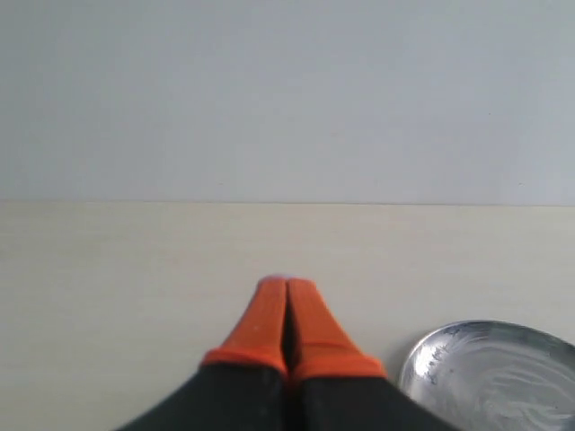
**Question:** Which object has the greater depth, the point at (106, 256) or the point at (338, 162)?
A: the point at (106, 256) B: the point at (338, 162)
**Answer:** B

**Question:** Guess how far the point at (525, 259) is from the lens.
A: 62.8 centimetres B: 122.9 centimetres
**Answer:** A

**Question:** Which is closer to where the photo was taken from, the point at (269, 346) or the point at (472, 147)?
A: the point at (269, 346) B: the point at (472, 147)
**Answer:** A

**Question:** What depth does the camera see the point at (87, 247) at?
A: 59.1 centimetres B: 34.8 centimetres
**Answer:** A

